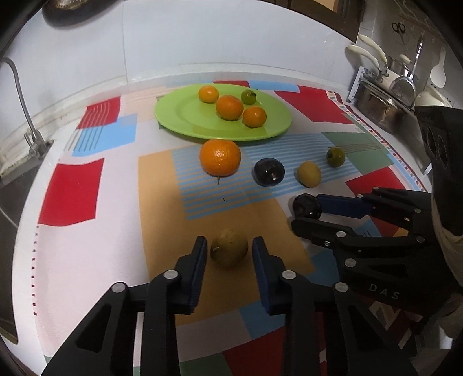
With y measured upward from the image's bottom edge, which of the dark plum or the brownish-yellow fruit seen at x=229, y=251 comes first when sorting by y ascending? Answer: The brownish-yellow fruit.
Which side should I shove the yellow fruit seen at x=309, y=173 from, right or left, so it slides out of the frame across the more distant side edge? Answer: Right.
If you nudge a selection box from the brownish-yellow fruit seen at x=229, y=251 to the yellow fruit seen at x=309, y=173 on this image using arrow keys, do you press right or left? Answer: Right.
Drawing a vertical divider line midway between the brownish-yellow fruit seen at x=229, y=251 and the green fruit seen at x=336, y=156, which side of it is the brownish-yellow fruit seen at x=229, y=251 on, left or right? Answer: Left.
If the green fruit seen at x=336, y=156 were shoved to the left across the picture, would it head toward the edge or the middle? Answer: The middle.
